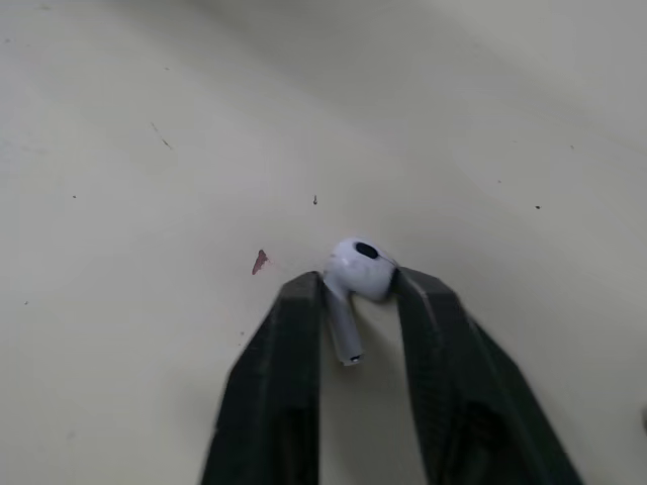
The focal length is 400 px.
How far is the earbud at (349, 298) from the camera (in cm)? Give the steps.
Actual span ~ 2.7 cm
Edges: (333, 339), (371, 244)
Span in the image = sqrt((371 - 333)**2 + (339 - 244)**2) = 102 px
Depth = focal length * actual span / span in the image = 400 * 2.7 / 102 = 10.6 cm
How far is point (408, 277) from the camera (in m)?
0.087
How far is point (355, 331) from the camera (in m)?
0.100
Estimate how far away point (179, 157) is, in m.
0.124
